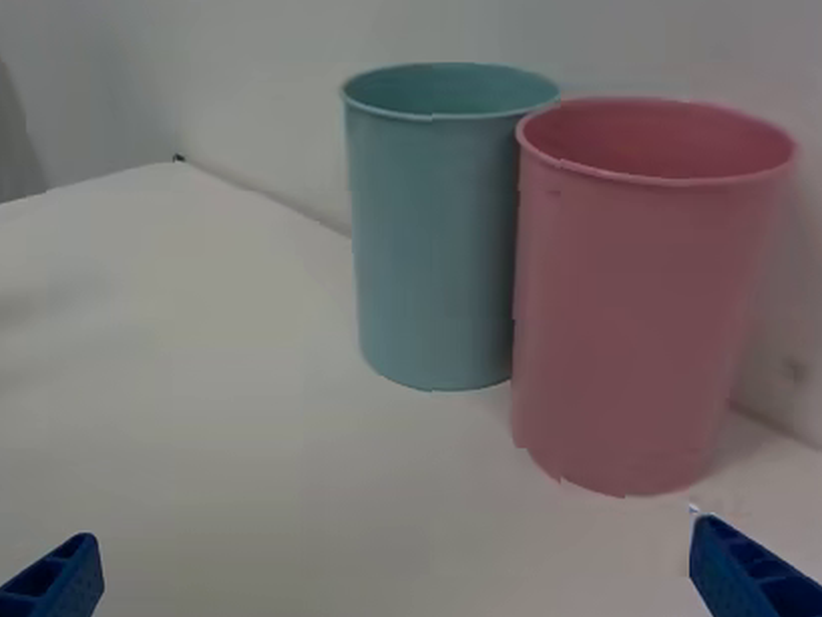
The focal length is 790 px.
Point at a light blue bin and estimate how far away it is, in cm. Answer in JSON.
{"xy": [431, 173], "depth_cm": 52.9}
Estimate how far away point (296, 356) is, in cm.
67.1
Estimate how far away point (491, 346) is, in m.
0.61
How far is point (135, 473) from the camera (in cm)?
54.8
